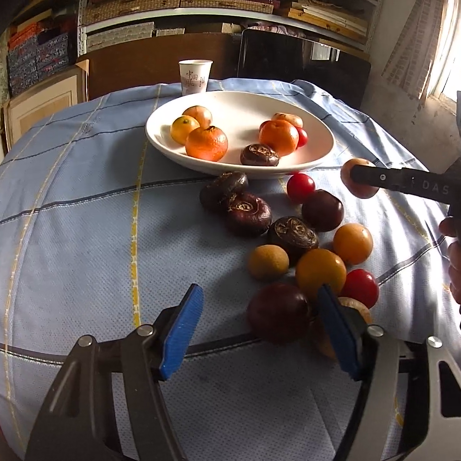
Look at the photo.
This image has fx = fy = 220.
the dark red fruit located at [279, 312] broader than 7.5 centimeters Nope.
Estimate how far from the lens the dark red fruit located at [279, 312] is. 11.7 centimeters.
